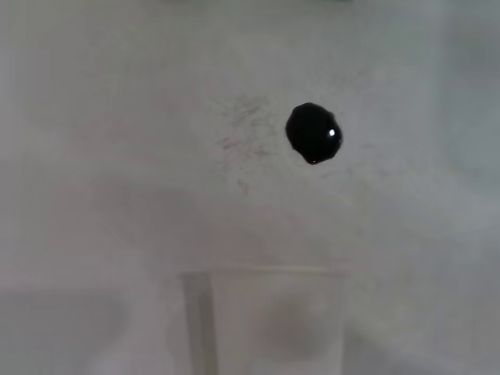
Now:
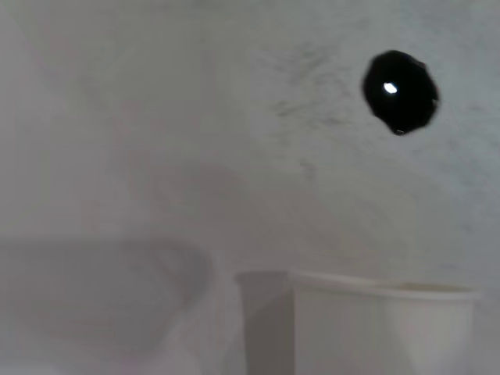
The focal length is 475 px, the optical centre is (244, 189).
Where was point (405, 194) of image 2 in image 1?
[316, 208]
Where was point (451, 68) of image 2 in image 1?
[351, 116]
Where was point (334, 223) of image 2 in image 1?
[263, 229]
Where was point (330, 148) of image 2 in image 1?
[261, 172]
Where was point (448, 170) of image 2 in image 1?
[347, 191]
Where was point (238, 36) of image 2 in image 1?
[193, 89]
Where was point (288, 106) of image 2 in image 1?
[230, 141]
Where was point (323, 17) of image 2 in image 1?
[257, 77]
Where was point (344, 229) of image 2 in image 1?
[270, 233]
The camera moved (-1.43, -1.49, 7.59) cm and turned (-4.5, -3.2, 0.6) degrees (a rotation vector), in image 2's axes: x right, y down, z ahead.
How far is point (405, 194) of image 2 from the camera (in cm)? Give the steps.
Match in image 1: (316, 208)
Lens distortion: small
With the camera's turn undone = (316, 208) rotated by (4.5, 3.2, -0.6) degrees = (343, 170)
Shift in x = 343 − 405 = -62 px
Pixels from centre = 343 − 244 = 99 px
Depth = (focal length × move right − pixels from centre × move ahead) ÷ shift = (475 × (-1.43) − 99 × 7.59) ÷ (-62) = (-679.25 − 751.41) ÷ (-62) = -1430.66 ÷ (-62) = 23.1 cm
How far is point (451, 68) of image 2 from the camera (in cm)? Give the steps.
Match in image 1: (351, 116)
Lens distortion: small
With the camera's turn undone = (351, 116) rotated by (4.5, 3.2, -0.6) degrees = (380, 75)
Shift in x = 380 − 451 = -71 px
Pixels from centre = 380 − 244 = 136 px
Depth = (focal length × move right − pixels from centre × move ahead) ÷ shift = (475 × (-1.43) − 136 × 7.59) ÷ (-71) = (-679.25 − 1032.24) ÷ (-71) = -1711.49 ÷ (-71) = 24.1 cm
